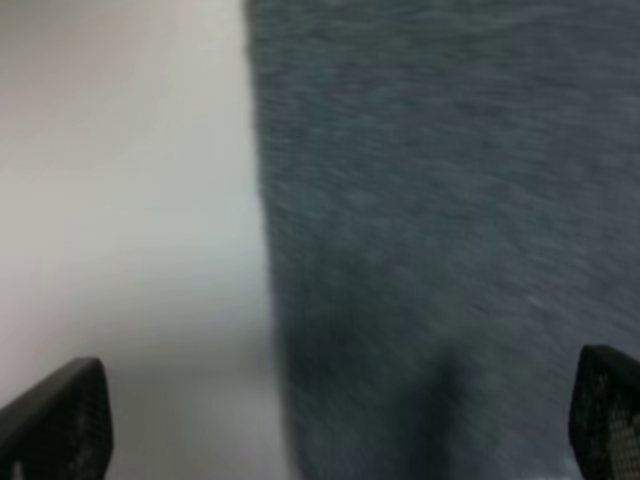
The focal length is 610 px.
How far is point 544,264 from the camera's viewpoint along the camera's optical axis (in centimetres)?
16.3

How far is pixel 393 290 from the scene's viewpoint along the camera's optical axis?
0.520 feet

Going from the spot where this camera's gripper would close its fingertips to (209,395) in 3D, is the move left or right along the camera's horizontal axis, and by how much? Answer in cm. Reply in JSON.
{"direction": "left", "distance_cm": 3.4}

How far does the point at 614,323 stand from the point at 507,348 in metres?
0.03

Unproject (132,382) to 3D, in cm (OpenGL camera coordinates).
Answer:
(-5.2, -3.9, -16.8)

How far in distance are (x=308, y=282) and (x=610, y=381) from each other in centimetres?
7.4

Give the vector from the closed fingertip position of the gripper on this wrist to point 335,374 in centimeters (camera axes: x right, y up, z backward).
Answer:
(0.1, -0.6, -4.5)

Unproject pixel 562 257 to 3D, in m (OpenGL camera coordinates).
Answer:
(0.064, -0.004, -0.163)

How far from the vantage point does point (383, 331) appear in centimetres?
16.2

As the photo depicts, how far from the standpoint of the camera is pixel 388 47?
143 millimetres

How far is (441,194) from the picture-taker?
15.4 centimetres

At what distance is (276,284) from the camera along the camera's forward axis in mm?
161

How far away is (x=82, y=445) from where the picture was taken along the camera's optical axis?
0.11 m

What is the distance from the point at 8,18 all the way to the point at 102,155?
1.42 inches

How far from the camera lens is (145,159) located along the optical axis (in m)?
0.15

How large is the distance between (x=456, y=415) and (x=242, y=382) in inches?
2.39

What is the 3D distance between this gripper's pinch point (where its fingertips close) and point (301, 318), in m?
0.04

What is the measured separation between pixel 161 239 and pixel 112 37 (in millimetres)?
49

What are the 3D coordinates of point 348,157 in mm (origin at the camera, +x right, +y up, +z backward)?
(6, 20, -149)

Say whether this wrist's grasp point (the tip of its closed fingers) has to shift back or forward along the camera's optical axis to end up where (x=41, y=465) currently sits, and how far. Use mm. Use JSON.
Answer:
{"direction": "back", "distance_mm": 23}

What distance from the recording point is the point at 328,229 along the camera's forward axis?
153 mm
